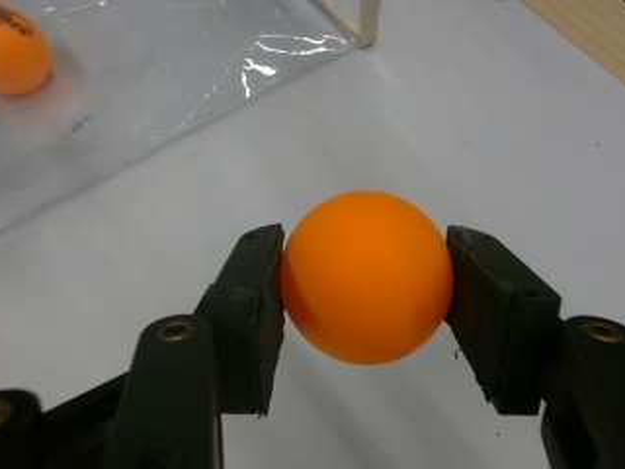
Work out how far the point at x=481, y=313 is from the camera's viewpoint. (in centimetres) 8 cm
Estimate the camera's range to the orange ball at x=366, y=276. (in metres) 0.08 m
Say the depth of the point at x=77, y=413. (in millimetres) 65 mm
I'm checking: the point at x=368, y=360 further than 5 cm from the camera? yes
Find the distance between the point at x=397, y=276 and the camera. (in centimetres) 8 cm
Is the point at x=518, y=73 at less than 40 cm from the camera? yes
